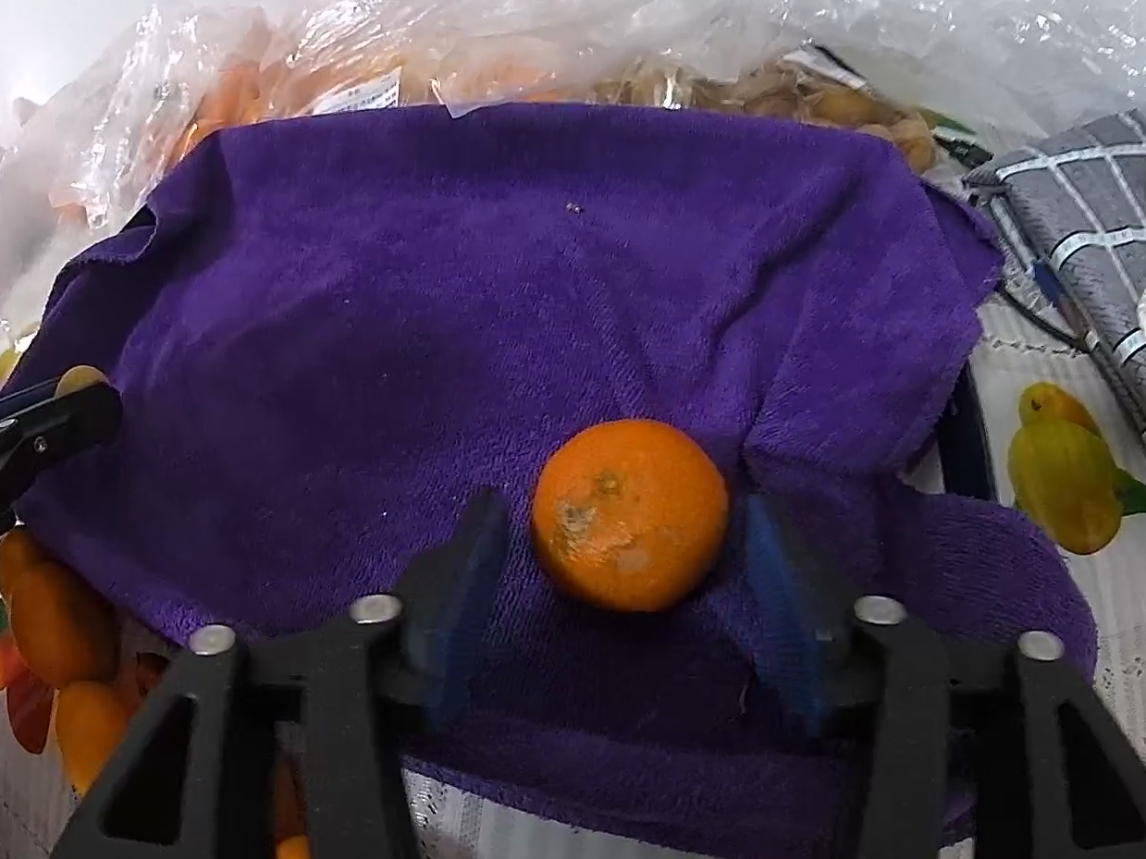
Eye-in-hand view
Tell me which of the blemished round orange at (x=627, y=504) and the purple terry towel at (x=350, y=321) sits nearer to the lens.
the blemished round orange
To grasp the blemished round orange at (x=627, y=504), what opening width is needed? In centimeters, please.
4 cm
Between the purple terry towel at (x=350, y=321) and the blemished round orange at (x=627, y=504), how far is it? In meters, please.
0.12 m
